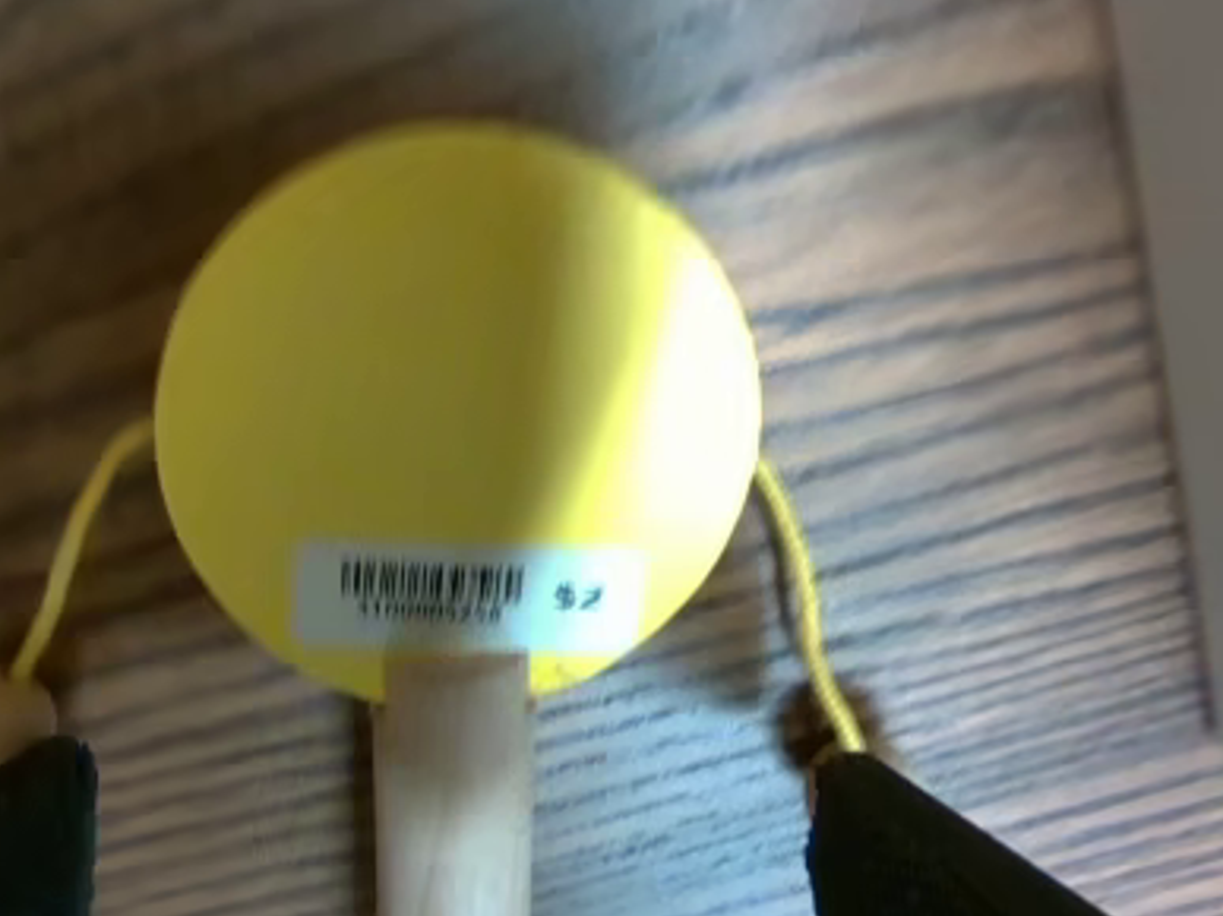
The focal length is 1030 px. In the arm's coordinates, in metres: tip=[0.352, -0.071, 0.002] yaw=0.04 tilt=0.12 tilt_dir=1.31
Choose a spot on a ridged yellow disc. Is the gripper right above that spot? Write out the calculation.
Ridged yellow disc: at (459, 364)
Going straight down, the gripper lands at: (450, 788)
Offset right in the picture ~ 0.001 m
Offset up in the picture ~ 0.041 m
Picture right, in the arm's axes = (cos(yaw), sin(yaw)) = (cos(0.04), sin(0.04)) = (0.999, 0.040)
Picture up, in the arm's axes = (-sin(yaw), cos(yaw)) = (-0.040, 0.999)
Move = offset right * picture right + offset up * picture up = 0.001 * (0.999, 0.040) + 0.041 * (-0.040, 0.999) = (-0.001, 0.041) m
New position = tip + move = (0.352, -0.071) + (-0.001, 0.041) = (0.351, -0.030) m
Length of the move = sqrt((-0.001)**2 + 0.041**2) = 0.041 m
Lined up (within 0.02 m)? 0.041 >= 0.02, so no
